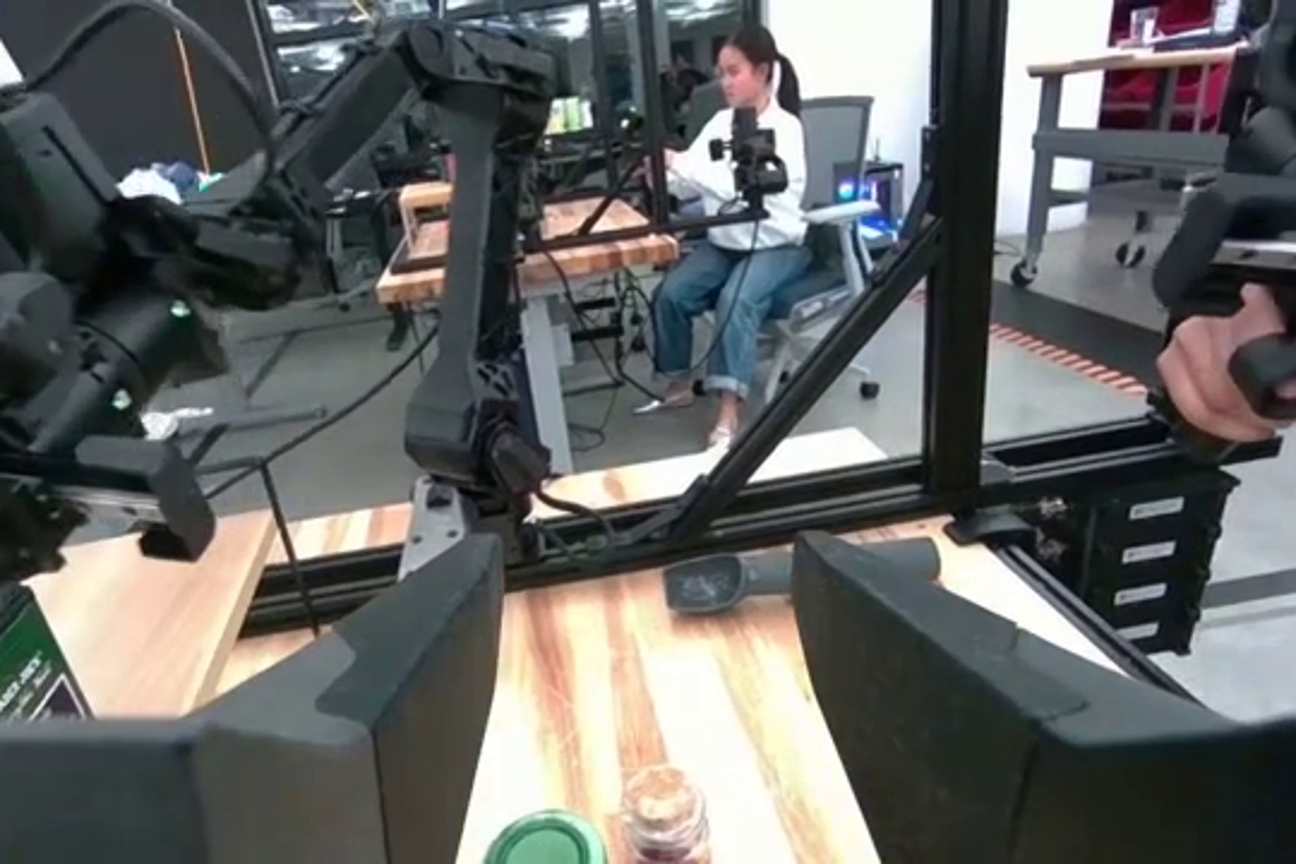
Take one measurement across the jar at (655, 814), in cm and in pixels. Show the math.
Physical size ≈ 3.8 cm
Edges: (622, 814), (706, 814)
Apparent size = 706 - 622 = 84 px
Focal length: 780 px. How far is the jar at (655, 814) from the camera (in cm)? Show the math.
Distance = focal length · physical size / apparent size = 780 · 3.8 / 84 = 35.3 cm
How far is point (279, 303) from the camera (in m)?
0.414
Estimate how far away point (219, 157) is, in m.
4.251
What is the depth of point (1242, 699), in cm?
132.2
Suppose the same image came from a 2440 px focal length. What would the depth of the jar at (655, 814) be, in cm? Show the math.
Distance = focal length · physical size / apparent size = 2440 · 3.8 / 84 = 110.4 cm
